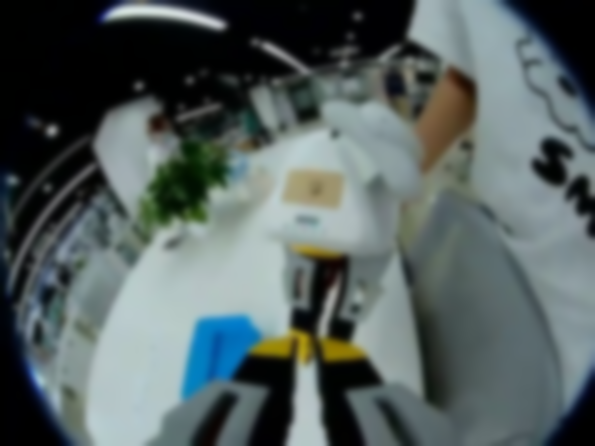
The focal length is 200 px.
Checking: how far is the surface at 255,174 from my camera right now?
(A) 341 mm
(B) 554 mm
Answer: (B)
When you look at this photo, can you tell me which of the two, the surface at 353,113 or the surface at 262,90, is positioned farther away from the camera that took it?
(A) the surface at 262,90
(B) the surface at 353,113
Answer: (A)
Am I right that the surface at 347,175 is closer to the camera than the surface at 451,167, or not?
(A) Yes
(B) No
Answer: (A)
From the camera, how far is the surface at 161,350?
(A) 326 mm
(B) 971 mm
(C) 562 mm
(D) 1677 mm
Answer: (A)
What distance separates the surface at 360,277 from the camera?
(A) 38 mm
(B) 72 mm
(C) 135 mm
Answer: (C)
